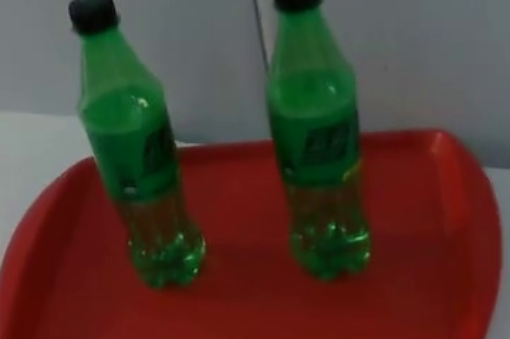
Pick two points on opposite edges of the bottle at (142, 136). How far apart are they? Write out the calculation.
Real span ≈ 5.6 cm
Opposite edges: (93, 150), (171, 129)
Span in pixels = √((171 − 93)² + (150 − 129)²) = 81 px
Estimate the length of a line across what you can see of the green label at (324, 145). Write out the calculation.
Real span ≈ 5.6 cm
Opposite edges: (276, 150), (358, 142)
Span in pixels = √((358 − 276)² + (150 − 142)²) = 82 px
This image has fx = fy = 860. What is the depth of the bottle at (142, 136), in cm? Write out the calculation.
Distance from the camera = focal length × real span ÷ span in pixels = 860 × 5.6 ÷ 81 = 59.5 cm
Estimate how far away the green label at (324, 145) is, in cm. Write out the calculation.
Distance from the camera = focal length × real span ÷ span in pixels = 860 × 5.6 ÷ 82 = 58.7 cm
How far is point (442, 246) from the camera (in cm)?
66.2
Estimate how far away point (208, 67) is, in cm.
80.5
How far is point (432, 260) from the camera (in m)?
0.652
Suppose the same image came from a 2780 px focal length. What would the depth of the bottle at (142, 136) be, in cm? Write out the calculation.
Distance from the camera = focal length × real span ÷ span in pixels = 2780 × 5.6 ÷ 81 = 192.2 cm
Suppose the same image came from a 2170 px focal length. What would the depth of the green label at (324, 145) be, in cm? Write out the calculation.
Distance from the camera = focal length × real span ÷ span in pixels = 2170 × 5.6 ÷ 82 = 148.2 cm
